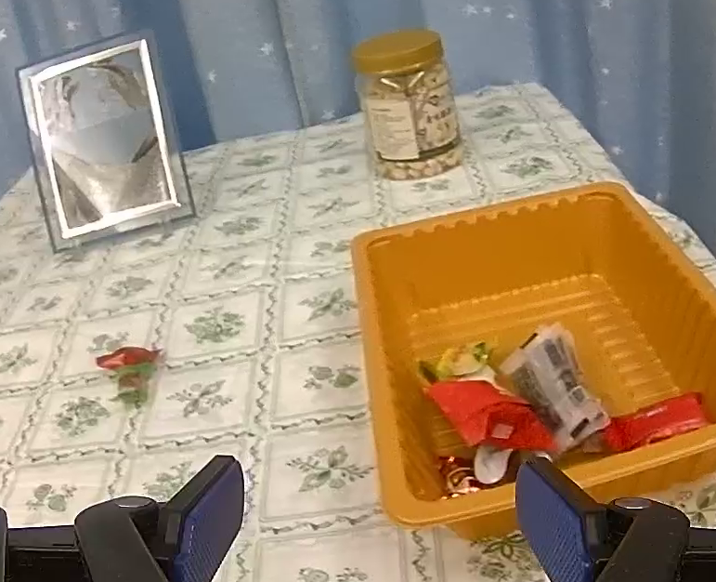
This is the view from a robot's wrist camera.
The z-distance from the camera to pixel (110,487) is forty-four centimetres.
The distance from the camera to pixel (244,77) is ninety centimetres.
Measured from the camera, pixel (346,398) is forty-seven centimetres away.
